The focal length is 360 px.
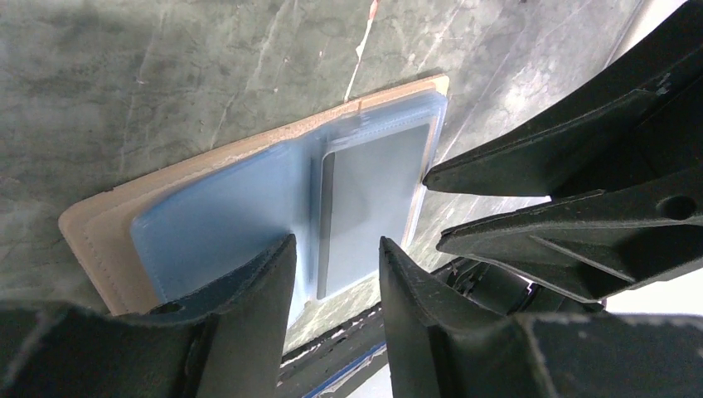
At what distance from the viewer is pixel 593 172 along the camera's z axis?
0.170 meters

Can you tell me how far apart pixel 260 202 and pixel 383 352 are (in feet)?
0.915

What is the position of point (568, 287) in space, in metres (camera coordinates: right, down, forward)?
(0.100, 0.039, 0.162)

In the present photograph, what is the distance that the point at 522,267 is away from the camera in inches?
6.35

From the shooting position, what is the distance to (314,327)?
22.0cm

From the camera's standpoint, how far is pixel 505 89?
249 millimetres

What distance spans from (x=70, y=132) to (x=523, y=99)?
297 millimetres

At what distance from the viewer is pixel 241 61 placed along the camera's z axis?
98mm

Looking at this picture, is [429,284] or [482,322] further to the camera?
[429,284]

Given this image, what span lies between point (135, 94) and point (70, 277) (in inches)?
2.06

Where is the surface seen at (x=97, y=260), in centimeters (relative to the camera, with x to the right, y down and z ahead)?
(-6.7, 1.6, 9.4)

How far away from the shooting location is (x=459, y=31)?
6.68 inches

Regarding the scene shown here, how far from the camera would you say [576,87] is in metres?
0.400

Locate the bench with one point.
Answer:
(166, 75)

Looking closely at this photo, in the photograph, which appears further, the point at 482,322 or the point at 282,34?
the point at 282,34

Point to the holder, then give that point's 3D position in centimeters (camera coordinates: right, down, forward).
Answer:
(241, 200), at (-3.5, 0.0, 11.5)

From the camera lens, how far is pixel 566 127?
147 millimetres

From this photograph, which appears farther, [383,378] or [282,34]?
[383,378]

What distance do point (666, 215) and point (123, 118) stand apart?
0.165m
